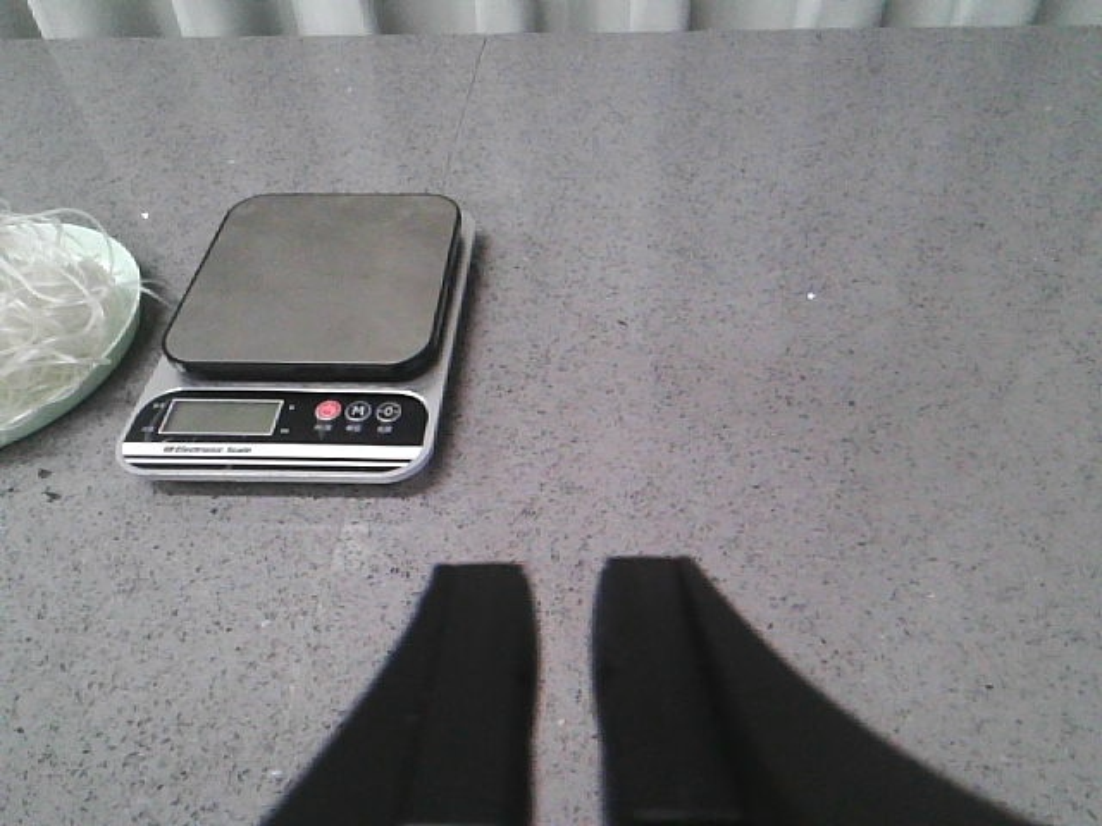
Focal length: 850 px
- What's the actual width across the scale? Reply in plain English.
- Measured across, the scale comes to 143 mm.
